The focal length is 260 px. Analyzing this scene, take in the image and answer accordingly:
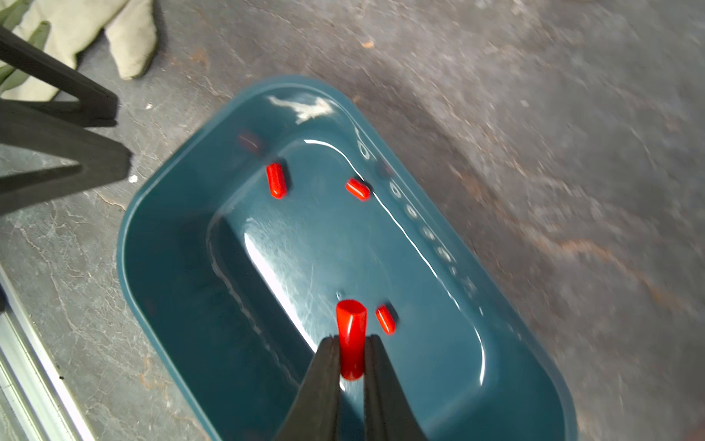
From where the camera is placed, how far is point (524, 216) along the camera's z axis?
0.183 metres

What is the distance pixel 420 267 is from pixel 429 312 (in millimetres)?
31

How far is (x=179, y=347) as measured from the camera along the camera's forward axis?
5.97 inches

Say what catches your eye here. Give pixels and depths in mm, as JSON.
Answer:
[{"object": "pale glove", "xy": [79, 26], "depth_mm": 207}]

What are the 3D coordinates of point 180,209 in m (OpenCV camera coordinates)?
(-0.115, -0.007, 0.171)

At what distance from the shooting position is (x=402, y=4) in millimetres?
187

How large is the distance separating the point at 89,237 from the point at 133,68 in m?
0.141

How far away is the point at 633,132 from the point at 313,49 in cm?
23.3

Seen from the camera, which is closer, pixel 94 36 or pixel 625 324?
pixel 625 324

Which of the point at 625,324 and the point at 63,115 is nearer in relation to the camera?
the point at 63,115

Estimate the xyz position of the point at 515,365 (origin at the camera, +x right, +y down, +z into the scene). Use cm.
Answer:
(9.9, 8.2, 16.0)

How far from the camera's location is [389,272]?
7.54 inches

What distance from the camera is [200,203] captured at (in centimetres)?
18.3

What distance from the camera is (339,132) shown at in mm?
189

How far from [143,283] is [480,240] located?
0.719 ft

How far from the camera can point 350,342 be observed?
0.090 metres

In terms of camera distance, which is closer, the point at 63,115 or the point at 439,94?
the point at 63,115

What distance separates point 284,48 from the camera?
199 millimetres
